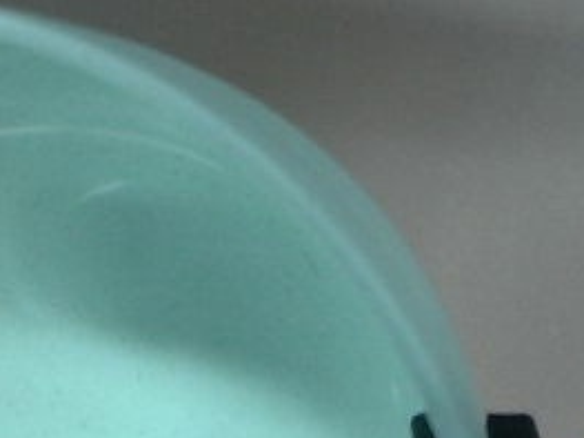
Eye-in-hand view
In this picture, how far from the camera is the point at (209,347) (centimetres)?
approx. 18 centimetres
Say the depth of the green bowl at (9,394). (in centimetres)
approx. 18 centimetres
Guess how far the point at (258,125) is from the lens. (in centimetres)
approx. 17 centimetres
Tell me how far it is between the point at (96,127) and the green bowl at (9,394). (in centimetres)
approx. 5 centimetres
